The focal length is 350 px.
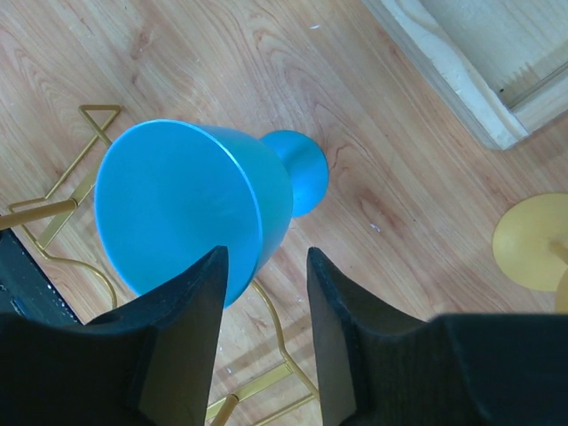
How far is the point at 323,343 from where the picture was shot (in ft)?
0.30

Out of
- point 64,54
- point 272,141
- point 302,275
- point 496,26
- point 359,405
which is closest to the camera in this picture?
point 359,405

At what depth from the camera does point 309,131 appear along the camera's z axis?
283 millimetres

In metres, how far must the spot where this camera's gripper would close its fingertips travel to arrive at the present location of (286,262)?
0.17

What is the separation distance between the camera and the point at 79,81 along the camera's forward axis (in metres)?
0.34

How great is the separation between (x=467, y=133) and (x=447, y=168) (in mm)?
28

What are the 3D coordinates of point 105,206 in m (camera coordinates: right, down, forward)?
(-0.081, -0.002, 0.157)

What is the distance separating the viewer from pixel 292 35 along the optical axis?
0.27 m

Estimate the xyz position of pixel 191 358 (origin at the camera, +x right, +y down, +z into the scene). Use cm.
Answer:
(-2.3, 3.7, 8.7)

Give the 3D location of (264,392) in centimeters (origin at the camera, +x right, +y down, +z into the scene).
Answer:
(-1.7, 18.8, 35.5)

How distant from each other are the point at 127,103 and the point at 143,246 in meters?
0.21

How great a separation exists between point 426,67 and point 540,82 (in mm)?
75

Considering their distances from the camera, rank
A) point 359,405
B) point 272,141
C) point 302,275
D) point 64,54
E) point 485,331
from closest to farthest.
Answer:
point 485,331
point 359,405
point 272,141
point 302,275
point 64,54

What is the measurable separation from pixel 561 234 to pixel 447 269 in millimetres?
79

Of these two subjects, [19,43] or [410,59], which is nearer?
[410,59]

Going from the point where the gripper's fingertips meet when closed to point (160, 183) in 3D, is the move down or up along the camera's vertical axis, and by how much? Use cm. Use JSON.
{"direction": "up", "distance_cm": 3.4}

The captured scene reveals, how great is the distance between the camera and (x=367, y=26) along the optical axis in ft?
0.83

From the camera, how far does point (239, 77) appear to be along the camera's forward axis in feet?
0.95

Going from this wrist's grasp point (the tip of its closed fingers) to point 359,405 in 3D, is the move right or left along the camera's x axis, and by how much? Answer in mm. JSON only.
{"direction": "right", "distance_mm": 20}

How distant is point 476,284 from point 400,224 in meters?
0.07

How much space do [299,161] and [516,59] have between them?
164mm

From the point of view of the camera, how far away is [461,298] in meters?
0.28

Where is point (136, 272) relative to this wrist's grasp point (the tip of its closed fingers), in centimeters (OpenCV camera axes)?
(-6.3, 1.0, 1.5)

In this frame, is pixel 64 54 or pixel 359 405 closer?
pixel 359 405

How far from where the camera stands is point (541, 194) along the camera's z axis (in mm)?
243

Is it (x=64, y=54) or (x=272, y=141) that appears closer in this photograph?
(x=272, y=141)

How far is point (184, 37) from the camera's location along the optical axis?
296 millimetres
